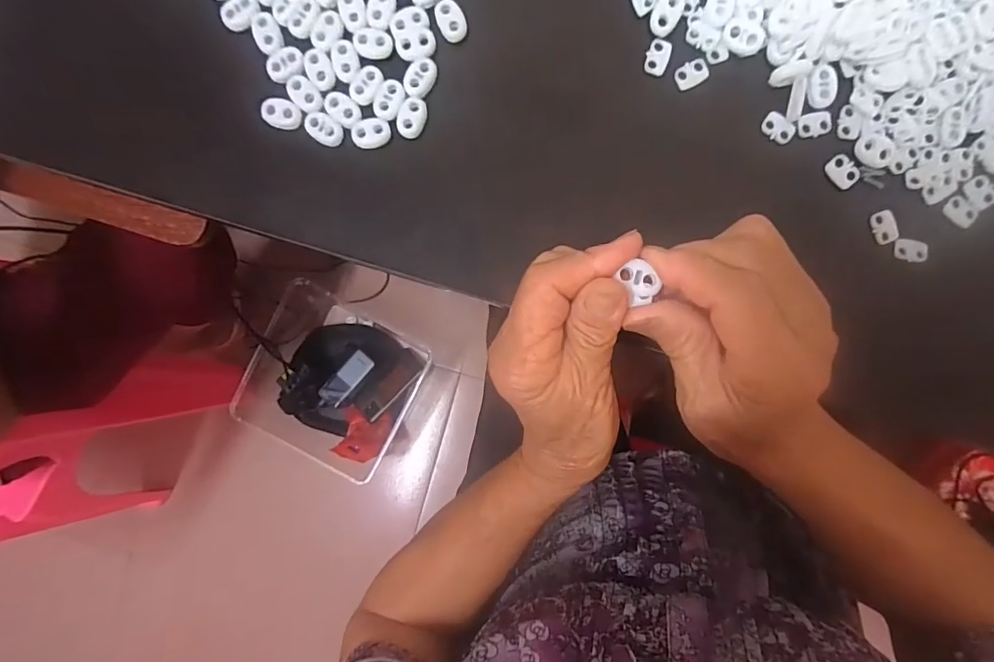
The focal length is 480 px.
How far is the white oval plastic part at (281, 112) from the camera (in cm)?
27.9
